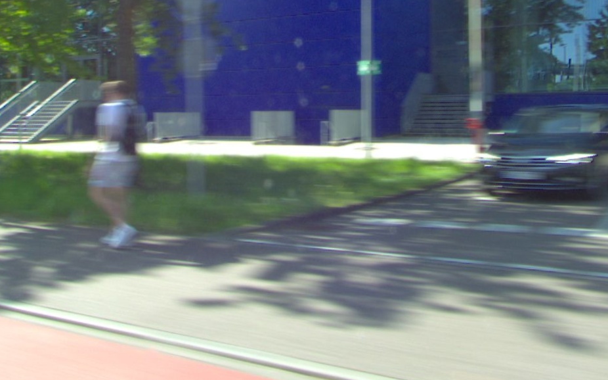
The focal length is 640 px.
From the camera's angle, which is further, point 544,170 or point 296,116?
point 296,116

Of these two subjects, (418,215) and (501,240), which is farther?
(418,215)

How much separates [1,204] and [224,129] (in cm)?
1922

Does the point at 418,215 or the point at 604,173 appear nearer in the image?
the point at 418,215

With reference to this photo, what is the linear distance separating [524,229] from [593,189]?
2869 mm

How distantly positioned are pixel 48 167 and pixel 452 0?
806 inches

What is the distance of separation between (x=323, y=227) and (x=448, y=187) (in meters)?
4.92

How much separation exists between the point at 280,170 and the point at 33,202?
726 cm

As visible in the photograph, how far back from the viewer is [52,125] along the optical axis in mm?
28835

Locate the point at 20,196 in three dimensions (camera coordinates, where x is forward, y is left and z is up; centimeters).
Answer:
(966, 438, -12)

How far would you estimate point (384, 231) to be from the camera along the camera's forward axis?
825 centimetres

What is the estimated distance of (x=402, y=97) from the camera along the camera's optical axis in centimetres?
2735

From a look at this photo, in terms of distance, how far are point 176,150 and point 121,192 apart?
50.7ft

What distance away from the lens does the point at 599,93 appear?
28.2 metres

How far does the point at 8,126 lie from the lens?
29.7 m

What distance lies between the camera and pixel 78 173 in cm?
1620

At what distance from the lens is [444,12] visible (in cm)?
3311

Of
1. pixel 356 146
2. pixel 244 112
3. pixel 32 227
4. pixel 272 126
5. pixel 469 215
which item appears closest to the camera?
pixel 32 227

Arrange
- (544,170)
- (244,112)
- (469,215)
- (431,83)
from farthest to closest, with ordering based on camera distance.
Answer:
(431,83)
(244,112)
(544,170)
(469,215)

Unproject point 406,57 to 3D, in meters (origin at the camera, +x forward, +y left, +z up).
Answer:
(27.70, -4.35, 5.47)

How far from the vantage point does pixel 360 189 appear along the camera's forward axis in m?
10.7

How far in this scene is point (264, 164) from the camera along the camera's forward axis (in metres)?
16.7

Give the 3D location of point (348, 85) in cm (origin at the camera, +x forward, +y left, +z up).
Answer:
(2560, -175, 402)
